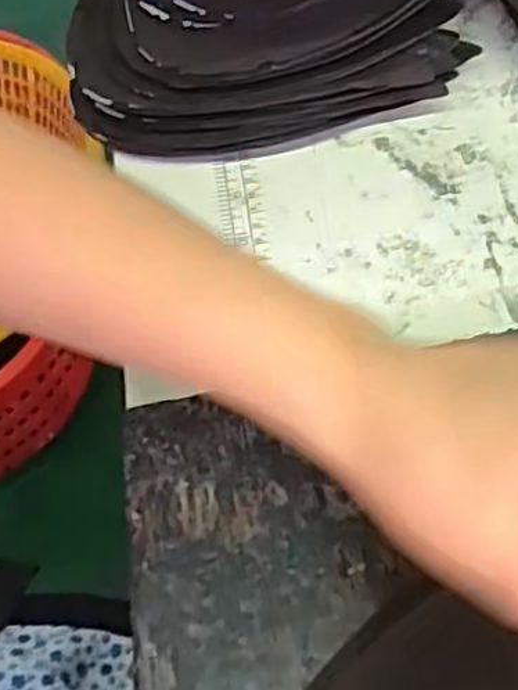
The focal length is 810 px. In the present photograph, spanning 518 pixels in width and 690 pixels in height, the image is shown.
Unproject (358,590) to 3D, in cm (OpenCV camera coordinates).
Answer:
(3.8, 8.9, 32.5)

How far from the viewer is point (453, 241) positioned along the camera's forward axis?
1.339 feet

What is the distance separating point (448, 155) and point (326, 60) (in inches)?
3.38

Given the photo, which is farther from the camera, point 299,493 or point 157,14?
point 157,14

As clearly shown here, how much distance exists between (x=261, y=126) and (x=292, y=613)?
0.238m

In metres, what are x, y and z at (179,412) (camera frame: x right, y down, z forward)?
(-0.032, 0.026, 0.364)

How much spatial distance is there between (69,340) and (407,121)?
0.232m

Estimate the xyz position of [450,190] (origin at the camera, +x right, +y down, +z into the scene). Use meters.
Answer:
(0.103, -0.082, 0.423)

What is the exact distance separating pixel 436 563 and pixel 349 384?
0.179ft

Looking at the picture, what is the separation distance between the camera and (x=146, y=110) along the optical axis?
1.421 feet

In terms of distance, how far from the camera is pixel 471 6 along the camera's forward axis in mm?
478

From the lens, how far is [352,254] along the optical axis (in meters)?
0.411

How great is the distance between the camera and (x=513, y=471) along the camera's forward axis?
0.732ft

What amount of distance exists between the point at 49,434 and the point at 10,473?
0.077m

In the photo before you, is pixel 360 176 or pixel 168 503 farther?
pixel 360 176

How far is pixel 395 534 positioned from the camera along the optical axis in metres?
0.242

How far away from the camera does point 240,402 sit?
27.4 centimetres

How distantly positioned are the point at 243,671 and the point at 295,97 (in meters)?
0.265

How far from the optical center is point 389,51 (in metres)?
0.426

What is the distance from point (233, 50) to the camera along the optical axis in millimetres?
409

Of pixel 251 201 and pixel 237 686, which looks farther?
pixel 251 201
